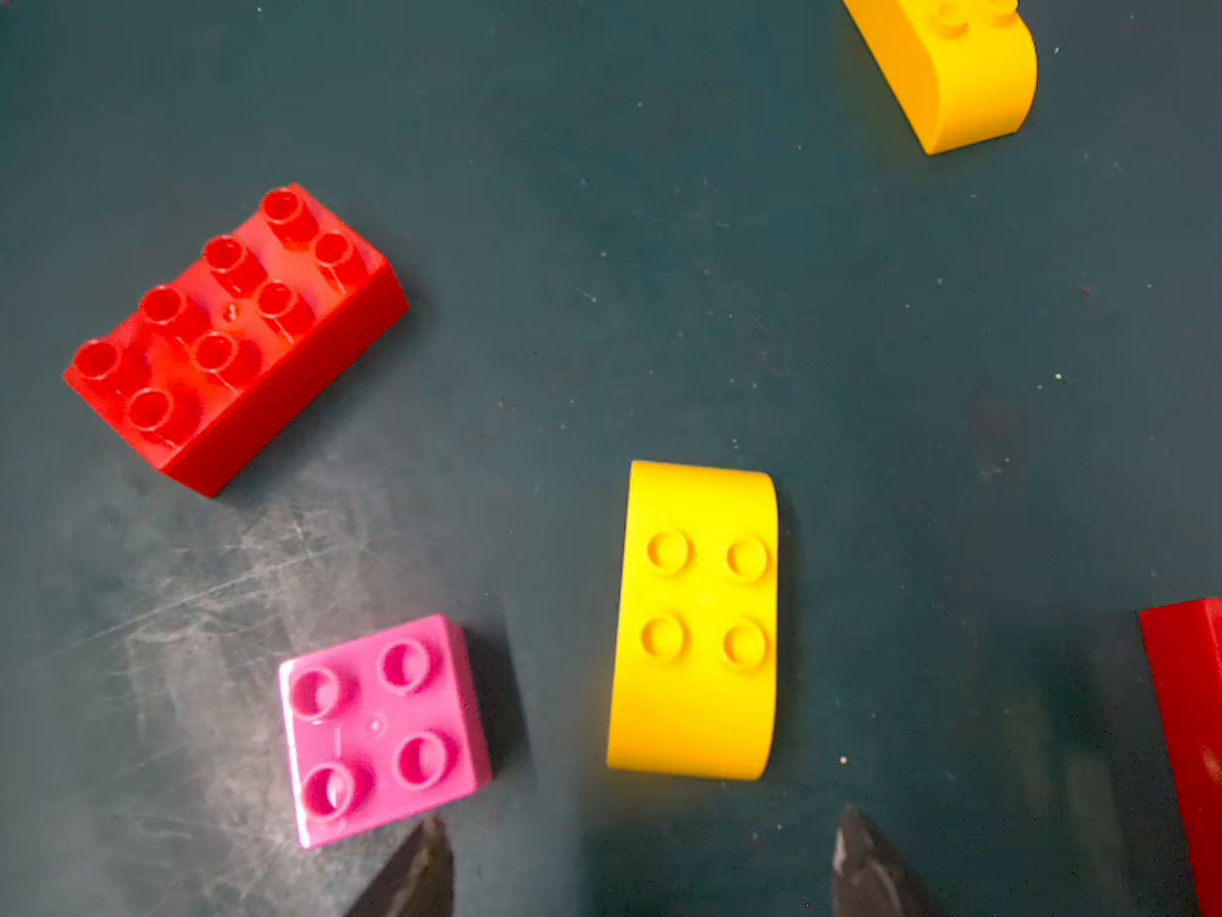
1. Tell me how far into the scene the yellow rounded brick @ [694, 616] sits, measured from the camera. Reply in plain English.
In this image, the depth of the yellow rounded brick @ [694, 616] is roughly 133 millimeters.
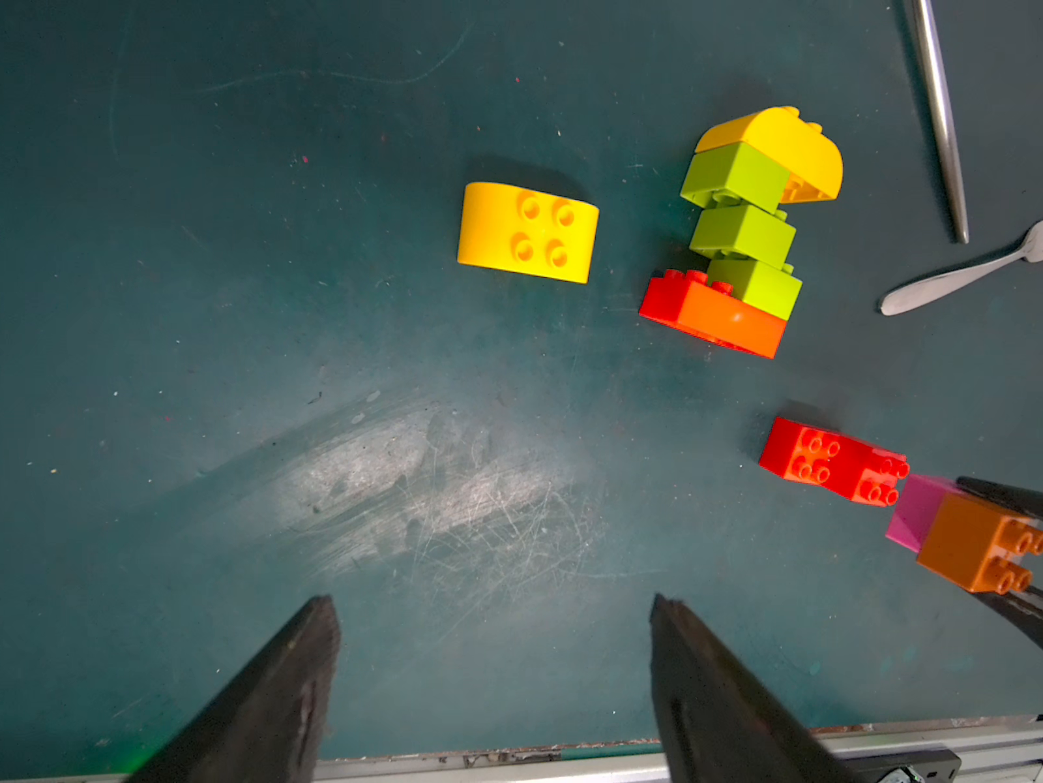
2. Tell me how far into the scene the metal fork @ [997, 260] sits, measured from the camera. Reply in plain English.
In this image, the depth of the metal fork @ [997, 260] is roughly 296 millimeters.
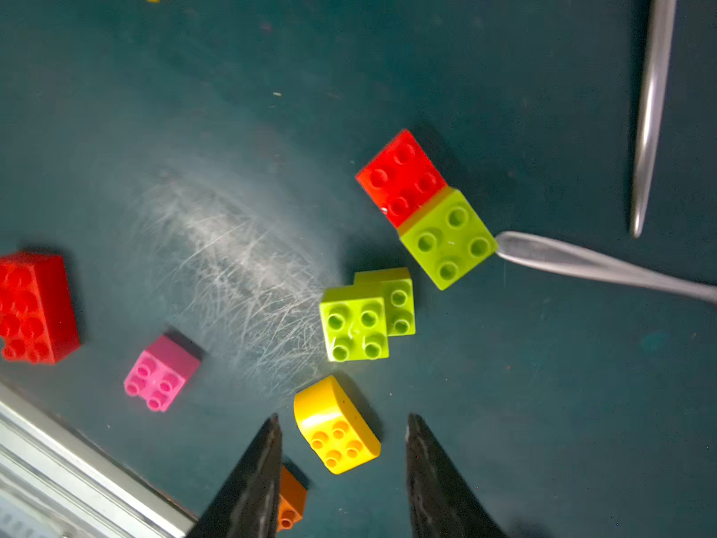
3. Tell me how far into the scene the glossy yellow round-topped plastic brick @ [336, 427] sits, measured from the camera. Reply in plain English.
In this image, the depth of the glossy yellow round-topped plastic brick @ [336, 427] is roughly 187 millimeters.
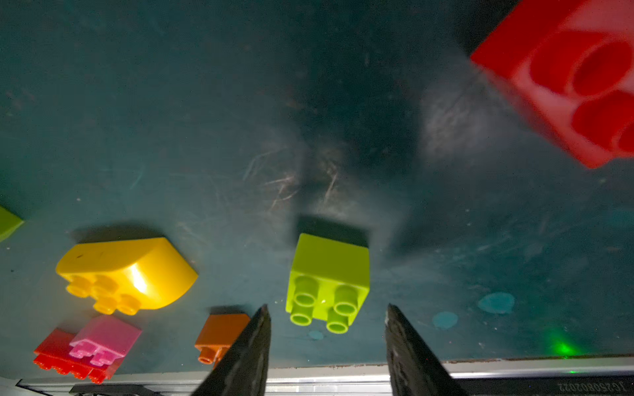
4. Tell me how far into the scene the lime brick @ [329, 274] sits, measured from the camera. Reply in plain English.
In this image, the depth of the lime brick @ [329, 274] is roughly 85 millimeters.
